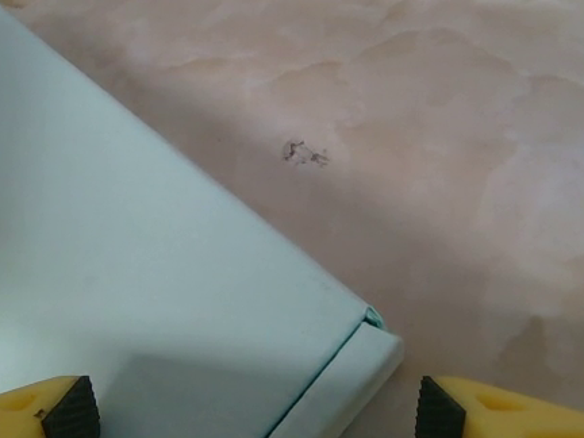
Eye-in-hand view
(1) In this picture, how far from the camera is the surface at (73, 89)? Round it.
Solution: 12 cm
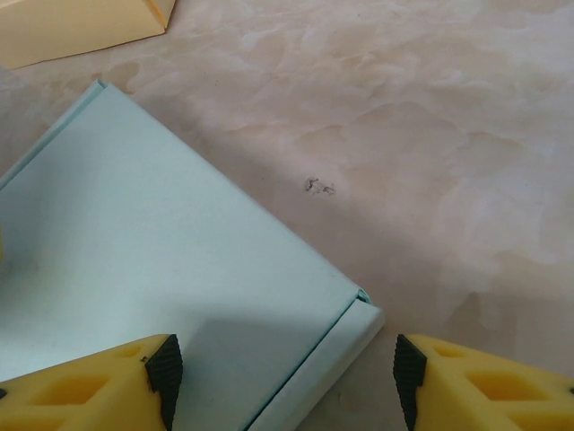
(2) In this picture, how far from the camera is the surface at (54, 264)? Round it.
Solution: 12 cm
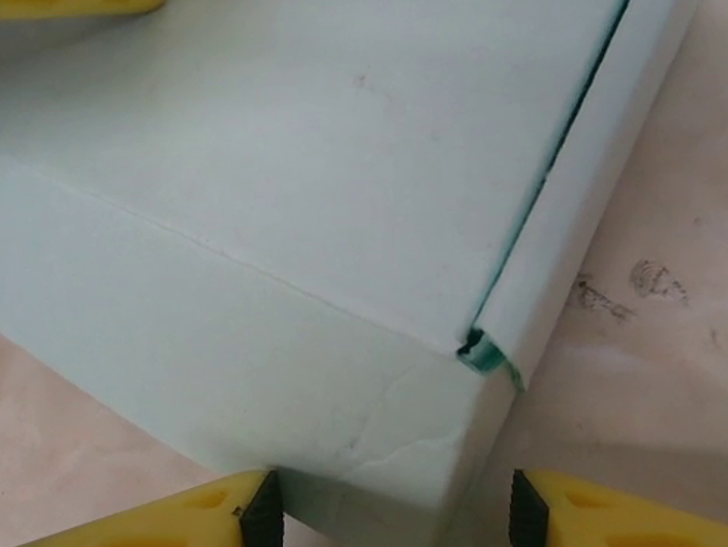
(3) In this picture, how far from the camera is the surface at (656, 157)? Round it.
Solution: 11 cm
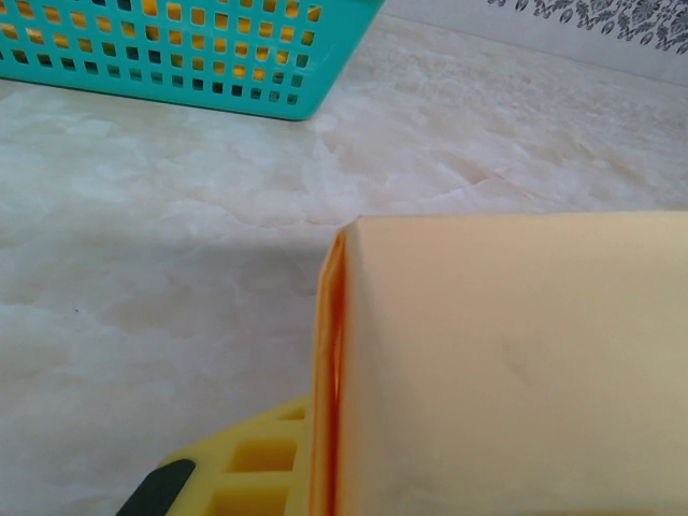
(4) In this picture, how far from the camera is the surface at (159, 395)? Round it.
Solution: 14 cm
